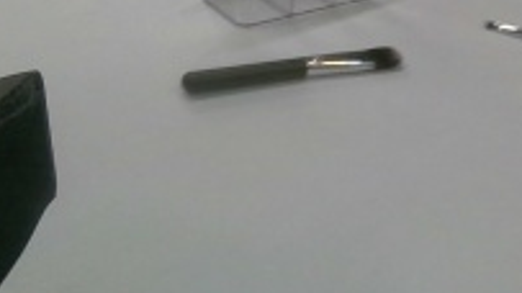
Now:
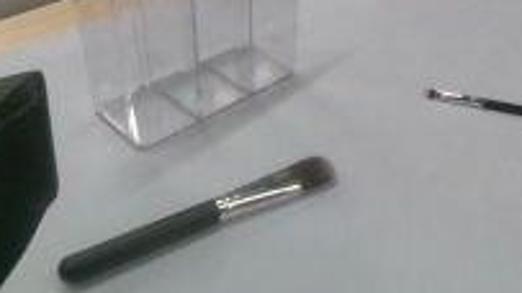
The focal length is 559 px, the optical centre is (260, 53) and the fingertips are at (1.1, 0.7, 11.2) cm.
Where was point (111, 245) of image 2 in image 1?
[222, 71]
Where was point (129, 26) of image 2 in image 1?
out of view
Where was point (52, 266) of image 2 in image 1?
[177, 76]
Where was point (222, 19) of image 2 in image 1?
out of view
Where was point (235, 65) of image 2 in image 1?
out of view
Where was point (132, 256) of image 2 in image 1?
[236, 84]
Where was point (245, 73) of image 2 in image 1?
out of view
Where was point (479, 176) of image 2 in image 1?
out of view
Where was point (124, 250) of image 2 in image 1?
[231, 78]
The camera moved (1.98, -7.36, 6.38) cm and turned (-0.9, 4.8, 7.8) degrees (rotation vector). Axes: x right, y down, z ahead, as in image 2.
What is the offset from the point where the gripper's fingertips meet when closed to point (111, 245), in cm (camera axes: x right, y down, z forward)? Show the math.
Same point in image 1: (222, 71)
Lens distortion: small
Without the rotation = (222, 71) rotated by (0.9, -4.8, -7.8) degrees = (177, 71)
Shift in y = 71 - 245 = -174 px
Pixels from centre = 71 - 53 = 18 px
Depth = (focal length · move down - pixels from centre · move ahead) / shift = (559 · (-7.36) - 18 · 6.38) / (-174) = (-4114.24 - 114.84) / (-174) = -4229.08 / (-174) = 24.3 cm
Right of the camera = (x - centre x) · depth / focal length = (111 - 260) · 24.3 / 559 = -6.5 cm
Down from the camera = (y - centre y) · depth / focal length = (245 - 53) · 24.3 / 559 = 8.3 cm
Offset = (right, down, depth) - fingertips = (-6.5, 8.3, 24.3) - (1.1, 0.7, 11.2) = (-7.6, 7.6, 13.1) cm
Between the fingers? no
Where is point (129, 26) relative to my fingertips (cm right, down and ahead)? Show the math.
Same point in image 1: out of view, so can't triangulate
Depth by eye ≈ 27.5 cm
Right of the camera = (x - centre x) · depth / focal length = (129 - 260) · 27.5 / 559 = -6.4 cm
Down from the camera = (y - centre y) · depth / focal length = (26 - 53) · 27.5 / 559 = -1.3 cm
Offset = (right, down, depth) - fingertips = (-6.4, -1.3, 27.5) - (1.1, 0.7, 11.2) = (-7.5, -2.0, 16.3) cm
Between the fingers? no
